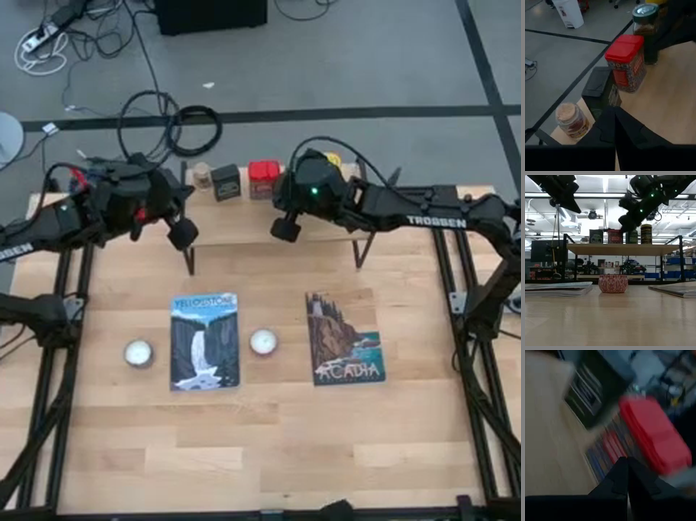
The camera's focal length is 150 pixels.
Input: Quick one: pixel [552, 33] or pixel [548, 142], which is farther out from the camera?
Output: pixel [552, 33]
Input: What is the Euclidean distance between the tiny brown jar located at [571, 120] and pixel [558, 116]? [cm]
Output: 2.0 cm
Input: Does the gap between the lens and the tiny brown jar located at [571, 120] exceed 40 cm? Reply YES or NO.
Output: NO
Input: What's the camera's distance to pixel [558, 116]? [cm]
Output: 21.0 cm
